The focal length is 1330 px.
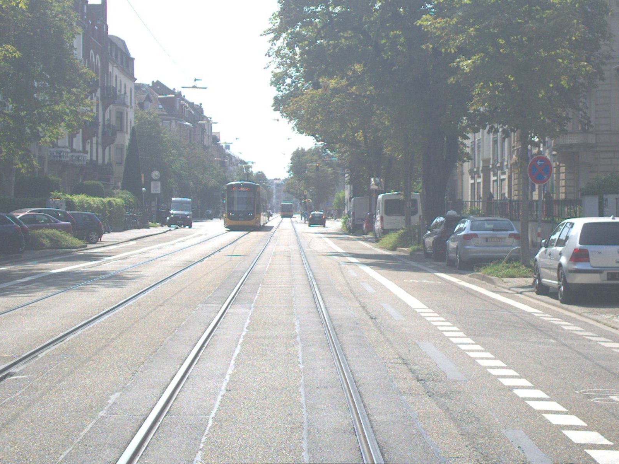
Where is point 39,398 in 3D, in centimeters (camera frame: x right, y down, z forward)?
(-211, 129, 1034)

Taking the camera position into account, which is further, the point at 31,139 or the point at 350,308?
the point at 31,139

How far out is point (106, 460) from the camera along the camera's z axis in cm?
783

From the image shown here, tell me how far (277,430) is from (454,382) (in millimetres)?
3185

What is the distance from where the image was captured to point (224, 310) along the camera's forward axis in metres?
19.1

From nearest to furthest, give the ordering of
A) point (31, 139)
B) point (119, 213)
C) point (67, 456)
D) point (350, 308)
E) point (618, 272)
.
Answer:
point (67, 456), point (350, 308), point (618, 272), point (31, 139), point (119, 213)

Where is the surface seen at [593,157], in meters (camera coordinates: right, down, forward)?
(15.13, -3.91, 70.54)

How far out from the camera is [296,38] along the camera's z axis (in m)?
54.0

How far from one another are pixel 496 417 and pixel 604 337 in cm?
697

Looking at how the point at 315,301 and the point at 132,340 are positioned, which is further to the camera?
the point at 315,301

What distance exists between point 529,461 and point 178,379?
4170 mm

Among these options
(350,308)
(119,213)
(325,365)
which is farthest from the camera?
(119,213)

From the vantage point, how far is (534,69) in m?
29.3

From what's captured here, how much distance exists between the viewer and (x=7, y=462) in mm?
7722

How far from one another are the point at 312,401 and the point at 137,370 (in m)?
2.28

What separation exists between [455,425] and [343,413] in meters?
0.83

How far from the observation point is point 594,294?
860 inches

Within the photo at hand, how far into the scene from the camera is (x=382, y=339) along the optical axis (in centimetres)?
1544

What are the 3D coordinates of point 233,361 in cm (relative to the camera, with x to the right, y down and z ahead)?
(-73, 125, 1284)

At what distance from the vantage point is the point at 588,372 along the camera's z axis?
1273cm

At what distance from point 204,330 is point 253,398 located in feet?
18.7

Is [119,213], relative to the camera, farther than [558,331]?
Yes

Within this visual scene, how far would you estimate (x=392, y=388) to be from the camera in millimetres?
11212
